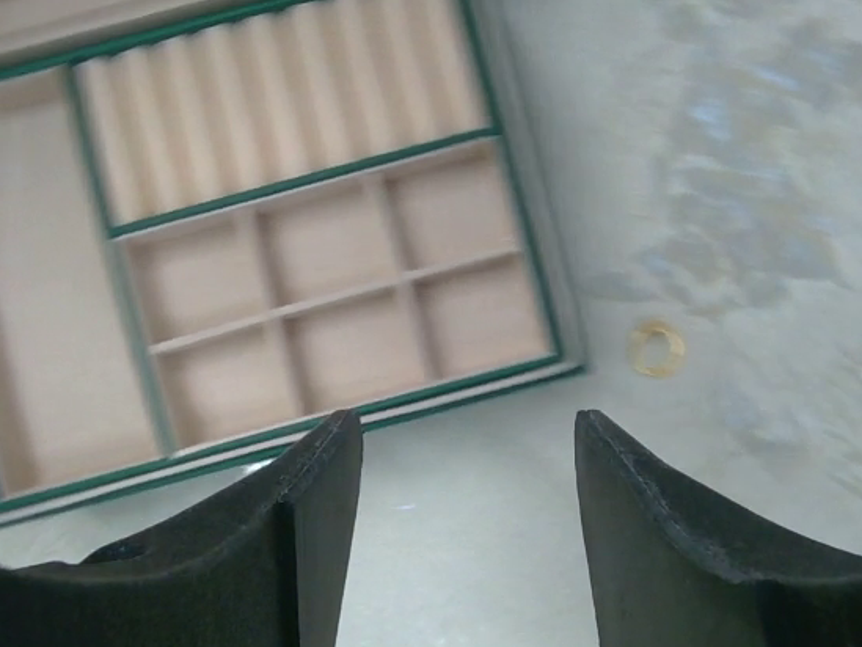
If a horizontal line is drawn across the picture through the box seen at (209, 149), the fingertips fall below it.
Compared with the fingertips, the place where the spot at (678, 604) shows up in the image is lower.
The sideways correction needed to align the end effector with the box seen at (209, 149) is 10 cm to the left.
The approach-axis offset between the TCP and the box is 13 cm.
